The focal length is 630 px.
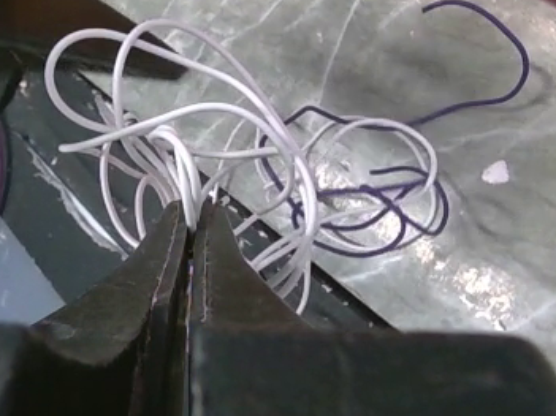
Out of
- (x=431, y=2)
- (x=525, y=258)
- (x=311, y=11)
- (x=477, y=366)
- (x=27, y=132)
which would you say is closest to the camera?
(x=477, y=366)

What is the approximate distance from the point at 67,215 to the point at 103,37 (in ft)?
0.661

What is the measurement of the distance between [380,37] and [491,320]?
123 mm

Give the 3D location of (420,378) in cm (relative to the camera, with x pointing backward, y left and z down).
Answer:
(-3.4, -0.7, 0.9)

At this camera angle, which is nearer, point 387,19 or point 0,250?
point 387,19

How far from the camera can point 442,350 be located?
0.035 m

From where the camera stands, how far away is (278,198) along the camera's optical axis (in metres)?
0.289

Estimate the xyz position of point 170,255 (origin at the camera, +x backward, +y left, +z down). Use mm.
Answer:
(-105, 18, 8)

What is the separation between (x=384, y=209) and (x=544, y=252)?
0.062m

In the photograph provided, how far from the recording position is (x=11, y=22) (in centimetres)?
18.7

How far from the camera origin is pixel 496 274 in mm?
237

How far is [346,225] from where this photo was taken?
27.4 cm

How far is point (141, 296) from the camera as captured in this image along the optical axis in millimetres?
88

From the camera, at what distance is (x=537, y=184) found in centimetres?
23.0

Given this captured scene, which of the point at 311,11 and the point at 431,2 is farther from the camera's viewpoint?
the point at 311,11

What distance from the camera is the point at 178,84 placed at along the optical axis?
1.117 ft

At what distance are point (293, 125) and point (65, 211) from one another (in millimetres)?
172

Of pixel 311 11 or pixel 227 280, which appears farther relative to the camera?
pixel 311 11

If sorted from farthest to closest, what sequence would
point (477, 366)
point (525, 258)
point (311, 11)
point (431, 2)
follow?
point (311, 11) → point (431, 2) → point (525, 258) → point (477, 366)

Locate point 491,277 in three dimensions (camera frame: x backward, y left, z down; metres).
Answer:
(-0.238, -0.077, 0.025)

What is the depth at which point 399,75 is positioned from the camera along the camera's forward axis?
26.4 centimetres

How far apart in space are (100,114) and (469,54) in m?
0.228

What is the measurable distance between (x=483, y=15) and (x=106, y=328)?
0.217 m
